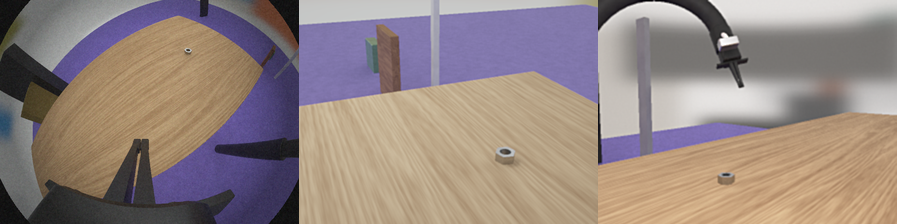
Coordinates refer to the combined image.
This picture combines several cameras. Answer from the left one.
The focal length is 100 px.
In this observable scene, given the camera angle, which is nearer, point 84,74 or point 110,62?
point 110,62

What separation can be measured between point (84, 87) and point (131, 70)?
0.253m

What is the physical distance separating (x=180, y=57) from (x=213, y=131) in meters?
0.280

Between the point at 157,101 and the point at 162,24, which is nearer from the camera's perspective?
the point at 157,101

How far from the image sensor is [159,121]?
28.3 cm

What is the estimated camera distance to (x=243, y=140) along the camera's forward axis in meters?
0.743

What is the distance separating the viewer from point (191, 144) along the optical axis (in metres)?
0.242

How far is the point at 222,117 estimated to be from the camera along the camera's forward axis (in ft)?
0.787

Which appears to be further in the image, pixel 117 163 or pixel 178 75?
pixel 178 75

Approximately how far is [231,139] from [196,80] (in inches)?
37.30

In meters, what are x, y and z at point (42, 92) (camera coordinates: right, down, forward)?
(-1.341, -0.237, 0.745)

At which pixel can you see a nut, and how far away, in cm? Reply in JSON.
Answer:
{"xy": [188, 50], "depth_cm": 33.2}

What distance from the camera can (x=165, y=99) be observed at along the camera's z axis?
0.978 feet

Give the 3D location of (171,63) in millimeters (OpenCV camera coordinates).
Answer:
(80, -178, 335)

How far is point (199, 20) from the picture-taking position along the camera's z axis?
1510 mm

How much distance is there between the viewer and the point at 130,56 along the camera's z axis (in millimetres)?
398

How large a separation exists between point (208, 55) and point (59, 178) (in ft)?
3.039

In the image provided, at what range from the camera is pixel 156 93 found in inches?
12.21
